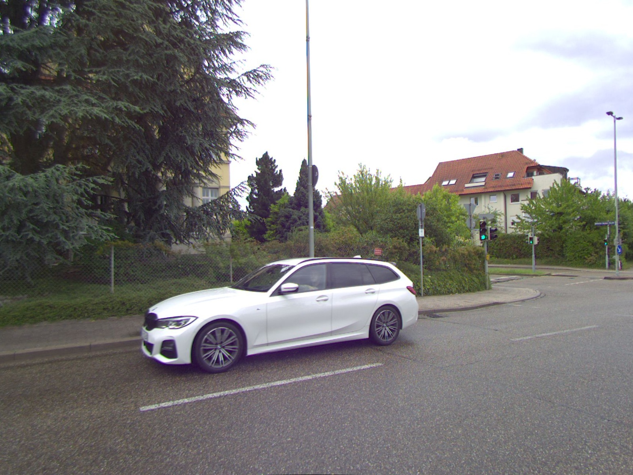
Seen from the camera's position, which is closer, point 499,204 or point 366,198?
point 366,198

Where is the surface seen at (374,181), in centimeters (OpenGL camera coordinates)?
(304, 284, -2052)

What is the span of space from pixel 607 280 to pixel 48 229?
83.4ft

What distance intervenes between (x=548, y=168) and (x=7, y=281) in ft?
194

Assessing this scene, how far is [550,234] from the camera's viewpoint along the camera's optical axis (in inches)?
1550

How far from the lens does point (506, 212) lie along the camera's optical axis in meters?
49.4

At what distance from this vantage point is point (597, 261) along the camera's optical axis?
36.3 metres

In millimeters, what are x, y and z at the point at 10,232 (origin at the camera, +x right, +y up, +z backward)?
(-6125, 97, -7779)

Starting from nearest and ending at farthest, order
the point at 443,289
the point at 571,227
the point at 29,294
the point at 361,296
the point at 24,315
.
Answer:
the point at 361,296 → the point at 24,315 → the point at 29,294 → the point at 443,289 → the point at 571,227

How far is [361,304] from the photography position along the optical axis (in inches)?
247

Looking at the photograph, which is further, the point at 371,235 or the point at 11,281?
the point at 371,235

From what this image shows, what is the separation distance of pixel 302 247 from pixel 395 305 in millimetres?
5666

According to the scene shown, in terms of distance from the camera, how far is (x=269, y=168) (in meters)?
25.3

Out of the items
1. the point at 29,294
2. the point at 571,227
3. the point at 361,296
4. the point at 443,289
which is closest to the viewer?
the point at 361,296

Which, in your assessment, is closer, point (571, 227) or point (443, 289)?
point (443, 289)

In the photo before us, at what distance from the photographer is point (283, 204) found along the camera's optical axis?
23.9 metres

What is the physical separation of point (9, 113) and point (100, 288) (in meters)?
3.92

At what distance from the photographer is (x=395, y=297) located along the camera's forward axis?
666cm

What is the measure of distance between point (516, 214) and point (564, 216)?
166 inches

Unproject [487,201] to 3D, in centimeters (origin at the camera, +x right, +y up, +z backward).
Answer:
(2213, 449, -5064)

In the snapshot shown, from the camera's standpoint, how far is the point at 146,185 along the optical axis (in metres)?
13.6

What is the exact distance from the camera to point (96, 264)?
1064cm

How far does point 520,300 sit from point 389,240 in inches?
176
